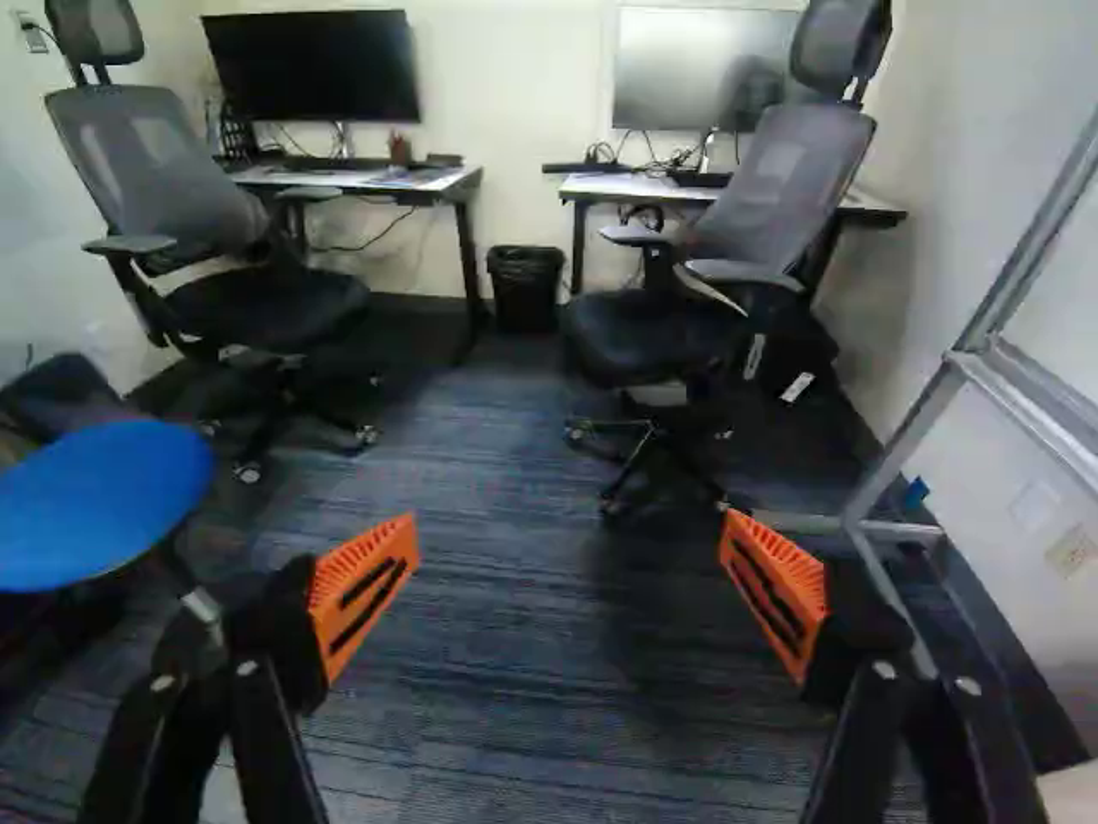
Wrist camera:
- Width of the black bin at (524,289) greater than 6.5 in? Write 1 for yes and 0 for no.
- 1
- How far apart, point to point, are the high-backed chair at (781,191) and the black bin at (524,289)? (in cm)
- 135.1 cm.
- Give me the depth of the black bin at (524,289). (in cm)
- 207.6 cm.
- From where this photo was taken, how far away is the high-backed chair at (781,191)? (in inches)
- 36.8 in.
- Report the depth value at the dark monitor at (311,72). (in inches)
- 62.9 in.
